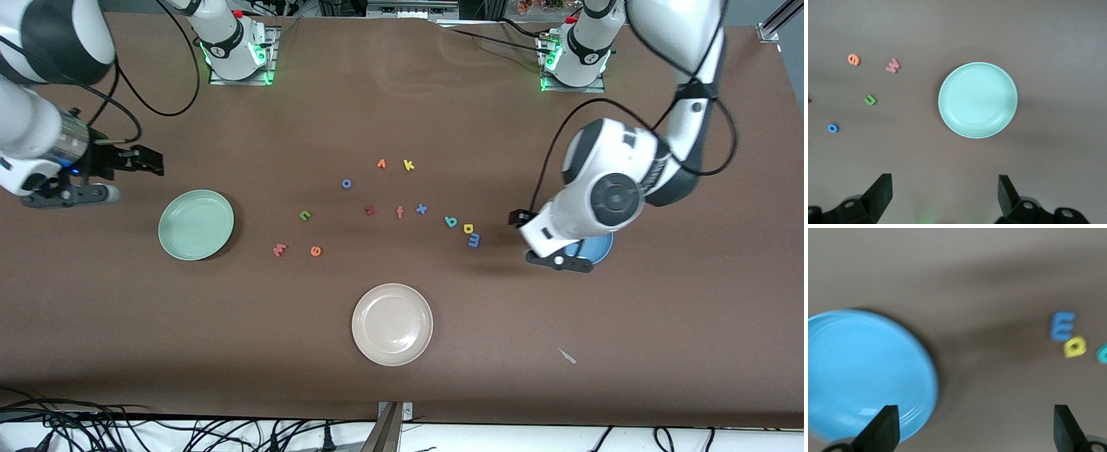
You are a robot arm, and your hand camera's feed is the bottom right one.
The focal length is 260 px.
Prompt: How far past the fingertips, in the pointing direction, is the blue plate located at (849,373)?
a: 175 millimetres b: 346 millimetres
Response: a

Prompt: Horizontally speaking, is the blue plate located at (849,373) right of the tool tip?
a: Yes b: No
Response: b

